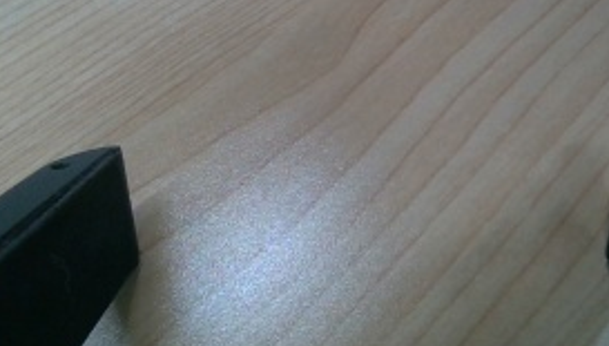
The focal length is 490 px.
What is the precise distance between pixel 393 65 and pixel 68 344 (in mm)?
88

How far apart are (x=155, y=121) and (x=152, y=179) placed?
1.5 cm

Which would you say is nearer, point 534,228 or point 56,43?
point 534,228

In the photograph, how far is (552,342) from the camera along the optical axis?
0.090 metres

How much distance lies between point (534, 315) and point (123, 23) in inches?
4.65

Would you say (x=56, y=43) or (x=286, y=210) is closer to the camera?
(x=286, y=210)

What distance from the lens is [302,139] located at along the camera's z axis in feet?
0.364

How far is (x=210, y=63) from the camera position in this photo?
0.121m

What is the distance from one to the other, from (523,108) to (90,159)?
9.2cm

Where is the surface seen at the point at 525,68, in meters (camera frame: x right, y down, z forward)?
(0.054, -0.026, 0.115)

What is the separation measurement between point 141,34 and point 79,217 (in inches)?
2.62

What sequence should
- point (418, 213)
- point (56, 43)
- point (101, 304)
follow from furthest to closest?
point (56, 43) > point (418, 213) > point (101, 304)

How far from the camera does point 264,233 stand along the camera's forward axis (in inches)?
4.05

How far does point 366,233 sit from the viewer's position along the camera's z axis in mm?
101

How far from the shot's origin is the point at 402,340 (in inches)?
3.64

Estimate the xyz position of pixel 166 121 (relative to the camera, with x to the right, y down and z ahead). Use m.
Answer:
(-0.032, -0.012, 0.115)

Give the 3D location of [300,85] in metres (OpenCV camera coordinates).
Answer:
(-0.001, -0.021, 0.117)

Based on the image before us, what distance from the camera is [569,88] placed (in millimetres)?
112

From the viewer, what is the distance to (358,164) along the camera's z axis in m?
0.108

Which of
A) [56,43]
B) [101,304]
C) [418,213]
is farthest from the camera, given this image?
[56,43]

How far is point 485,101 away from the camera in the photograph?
112 millimetres

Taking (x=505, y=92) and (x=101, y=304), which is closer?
(x=101, y=304)
